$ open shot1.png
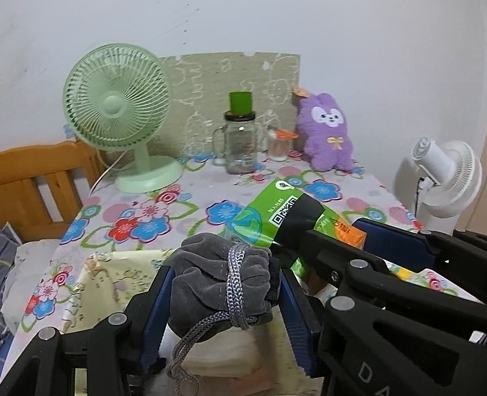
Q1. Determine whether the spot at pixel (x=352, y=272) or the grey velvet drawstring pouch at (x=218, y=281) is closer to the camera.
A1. spot at pixel (x=352, y=272)

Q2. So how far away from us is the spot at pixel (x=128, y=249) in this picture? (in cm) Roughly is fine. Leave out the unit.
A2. 37

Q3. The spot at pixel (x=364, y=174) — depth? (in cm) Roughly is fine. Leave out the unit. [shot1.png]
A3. 60

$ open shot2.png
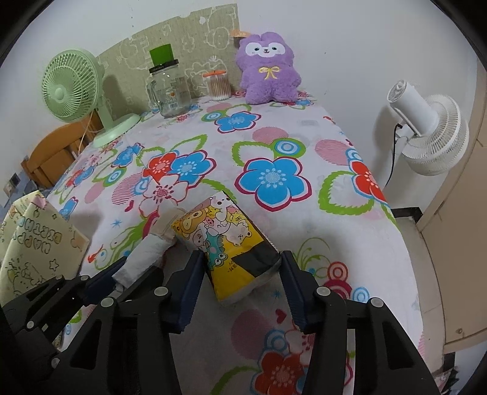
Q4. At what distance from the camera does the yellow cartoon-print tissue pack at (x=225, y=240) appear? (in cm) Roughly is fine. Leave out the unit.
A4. 12

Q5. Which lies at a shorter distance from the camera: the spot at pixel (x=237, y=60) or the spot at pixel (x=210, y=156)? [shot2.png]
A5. spot at pixel (x=210, y=156)

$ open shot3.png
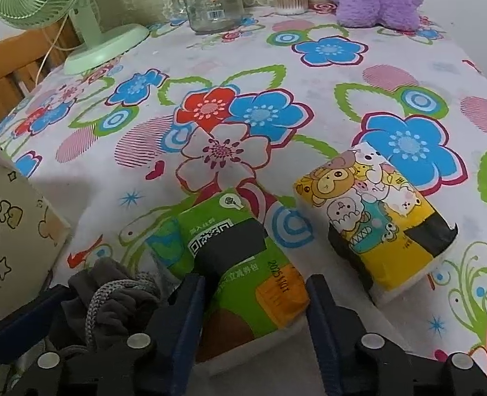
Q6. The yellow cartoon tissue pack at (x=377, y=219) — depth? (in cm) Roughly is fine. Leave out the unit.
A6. 12

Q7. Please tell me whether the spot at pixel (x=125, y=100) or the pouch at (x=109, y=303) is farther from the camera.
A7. spot at pixel (x=125, y=100)

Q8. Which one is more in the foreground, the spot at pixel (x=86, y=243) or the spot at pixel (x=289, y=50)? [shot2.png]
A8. spot at pixel (x=86, y=243)

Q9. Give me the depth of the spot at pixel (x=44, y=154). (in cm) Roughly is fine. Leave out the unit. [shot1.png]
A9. 56

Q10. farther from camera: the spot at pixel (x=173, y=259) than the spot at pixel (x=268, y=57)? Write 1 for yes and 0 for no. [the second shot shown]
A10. 0

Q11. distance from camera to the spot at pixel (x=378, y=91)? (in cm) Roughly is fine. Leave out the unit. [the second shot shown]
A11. 40

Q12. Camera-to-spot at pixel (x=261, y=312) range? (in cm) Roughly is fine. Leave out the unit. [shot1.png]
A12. 10

